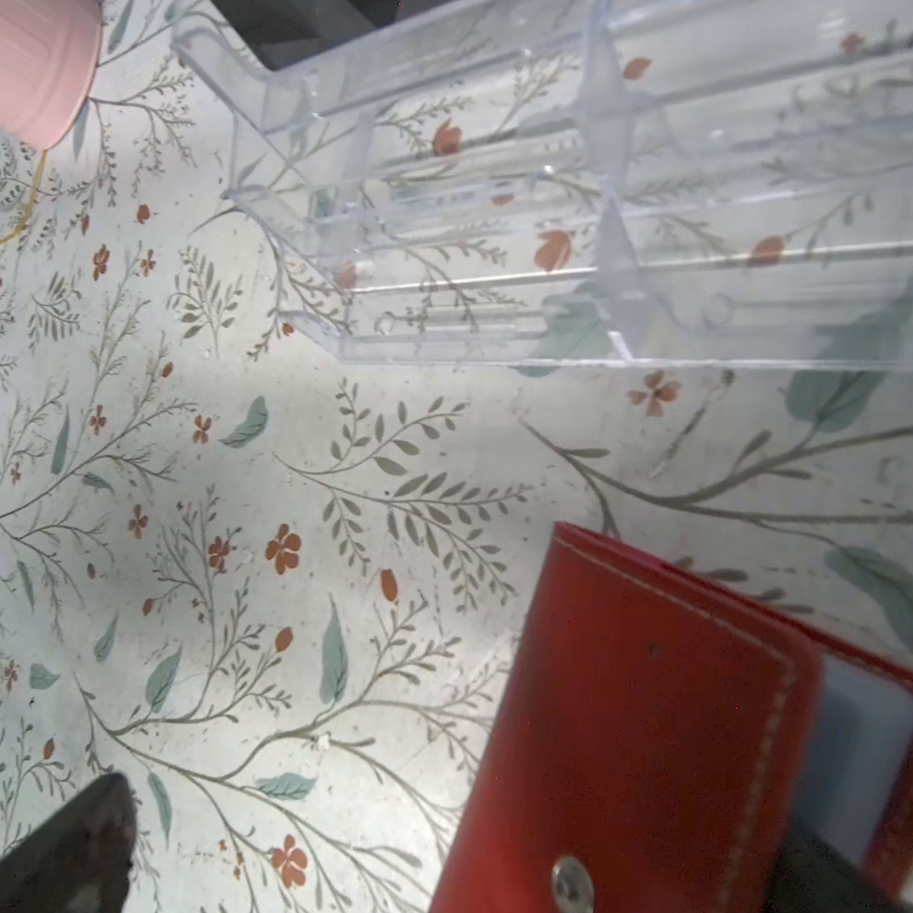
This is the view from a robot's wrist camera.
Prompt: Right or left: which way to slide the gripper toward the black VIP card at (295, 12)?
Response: left

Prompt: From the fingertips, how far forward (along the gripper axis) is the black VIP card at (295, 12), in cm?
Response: 11.3 centimetres

